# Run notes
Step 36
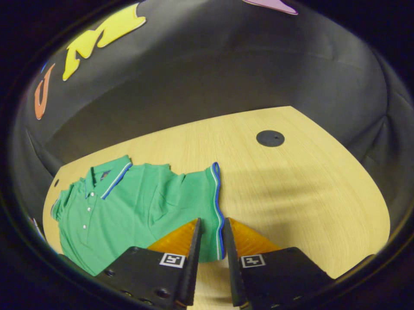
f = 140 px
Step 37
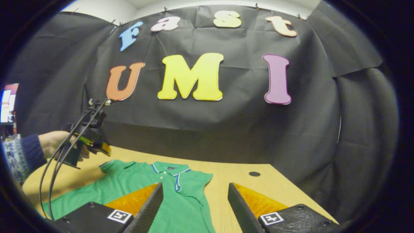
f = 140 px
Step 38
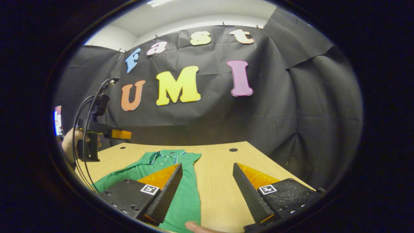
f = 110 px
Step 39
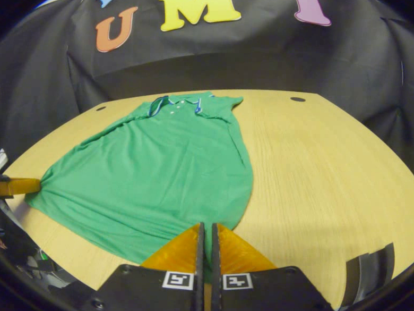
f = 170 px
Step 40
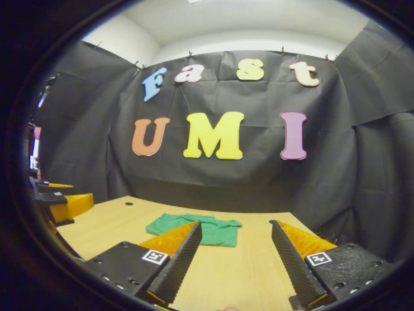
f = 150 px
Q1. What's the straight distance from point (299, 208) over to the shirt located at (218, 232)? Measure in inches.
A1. 19.9

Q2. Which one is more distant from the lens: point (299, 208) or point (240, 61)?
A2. point (240, 61)

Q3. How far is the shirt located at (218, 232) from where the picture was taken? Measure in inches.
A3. 20.7

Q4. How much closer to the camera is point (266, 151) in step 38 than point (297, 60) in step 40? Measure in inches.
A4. 3.9

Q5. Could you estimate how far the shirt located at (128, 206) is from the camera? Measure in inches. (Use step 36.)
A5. 7.0

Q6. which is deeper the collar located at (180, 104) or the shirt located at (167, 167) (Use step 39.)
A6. collar

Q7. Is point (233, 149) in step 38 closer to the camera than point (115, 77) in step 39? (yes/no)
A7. yes

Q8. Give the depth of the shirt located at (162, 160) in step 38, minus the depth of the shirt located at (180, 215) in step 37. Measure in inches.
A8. 9.3

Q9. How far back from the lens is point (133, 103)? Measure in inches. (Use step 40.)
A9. 41.9

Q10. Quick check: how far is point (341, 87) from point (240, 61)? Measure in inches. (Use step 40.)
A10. 32.1

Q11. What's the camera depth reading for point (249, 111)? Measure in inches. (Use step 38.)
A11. 26.1

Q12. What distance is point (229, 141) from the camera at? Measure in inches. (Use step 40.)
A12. 31.8

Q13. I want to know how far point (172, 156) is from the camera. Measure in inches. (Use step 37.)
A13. 27.0

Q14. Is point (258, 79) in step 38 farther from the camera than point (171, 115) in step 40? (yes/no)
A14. no

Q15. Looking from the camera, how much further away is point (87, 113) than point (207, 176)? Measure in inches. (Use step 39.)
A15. 17.6

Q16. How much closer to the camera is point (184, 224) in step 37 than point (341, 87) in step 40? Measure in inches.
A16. 14.5

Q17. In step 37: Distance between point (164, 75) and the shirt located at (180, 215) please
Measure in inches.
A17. 29.8

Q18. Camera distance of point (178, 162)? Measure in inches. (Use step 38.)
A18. 18.0

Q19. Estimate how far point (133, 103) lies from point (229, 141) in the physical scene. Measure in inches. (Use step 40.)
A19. 36.4

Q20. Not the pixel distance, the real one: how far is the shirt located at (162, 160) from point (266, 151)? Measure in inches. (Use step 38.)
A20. 27.5

